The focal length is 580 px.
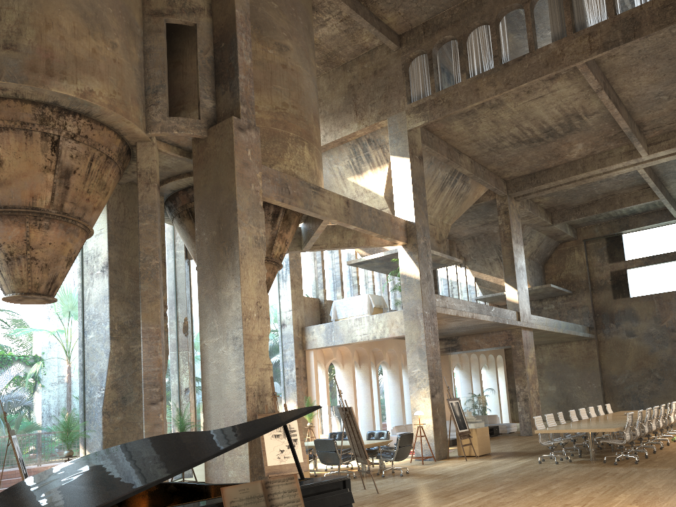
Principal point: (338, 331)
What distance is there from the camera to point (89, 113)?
9.03m

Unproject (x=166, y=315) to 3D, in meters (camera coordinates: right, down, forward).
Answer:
(-3.66, -0.34, 12.36)

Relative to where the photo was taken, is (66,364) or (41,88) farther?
(66,364)

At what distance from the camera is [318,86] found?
700 inches

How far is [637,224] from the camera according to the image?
27.1m

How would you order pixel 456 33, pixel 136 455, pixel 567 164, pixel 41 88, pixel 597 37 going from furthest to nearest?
pixel 567 164, pixel 456 33, pixel 597 37, pixel 41 88, pixel 136 455

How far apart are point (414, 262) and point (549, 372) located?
16824 millimetres

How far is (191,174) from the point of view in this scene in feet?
38.4

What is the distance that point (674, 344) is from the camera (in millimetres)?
26165

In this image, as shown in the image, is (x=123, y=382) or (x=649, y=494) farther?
(x=123, y=382)

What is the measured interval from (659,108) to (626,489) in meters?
12.6

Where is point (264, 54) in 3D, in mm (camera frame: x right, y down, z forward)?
(-1549, -5841, 12212)

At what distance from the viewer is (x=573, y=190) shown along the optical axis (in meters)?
23.1

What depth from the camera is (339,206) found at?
43.4ft

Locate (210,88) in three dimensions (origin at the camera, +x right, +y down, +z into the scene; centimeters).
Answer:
(-225, -429, 1021)

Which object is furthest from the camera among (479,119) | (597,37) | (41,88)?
(479,119)

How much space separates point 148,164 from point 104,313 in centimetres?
318

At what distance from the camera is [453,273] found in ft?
89.1

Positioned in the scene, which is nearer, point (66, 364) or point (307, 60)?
point (307, 60)

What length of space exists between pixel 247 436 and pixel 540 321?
22086mm

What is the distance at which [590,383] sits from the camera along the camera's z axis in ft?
91.8

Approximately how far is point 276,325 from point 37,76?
5149 cm

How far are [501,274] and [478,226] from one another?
3.70m
